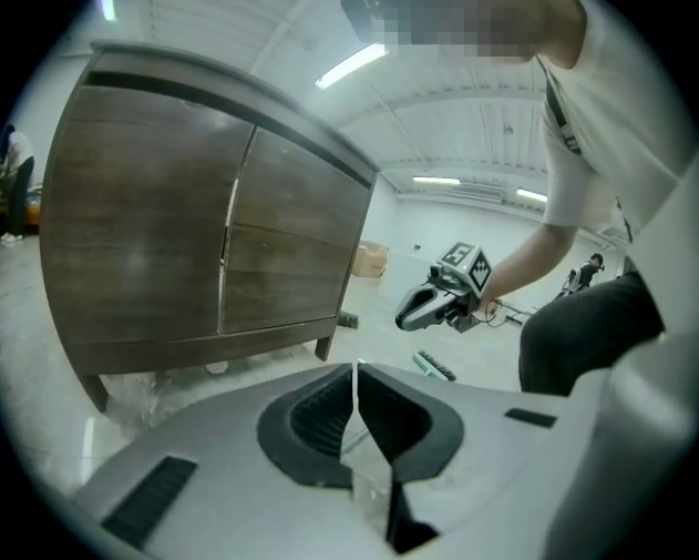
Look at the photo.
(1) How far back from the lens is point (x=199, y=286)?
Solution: 10.7 inches.
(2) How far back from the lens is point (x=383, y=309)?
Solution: 62.0 inches.
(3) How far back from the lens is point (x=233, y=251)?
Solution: 11.9 inches.
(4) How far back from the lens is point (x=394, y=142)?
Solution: 115.2 inches.
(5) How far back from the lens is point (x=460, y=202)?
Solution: 146.5 inches.
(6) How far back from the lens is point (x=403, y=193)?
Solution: 190.3 inches.
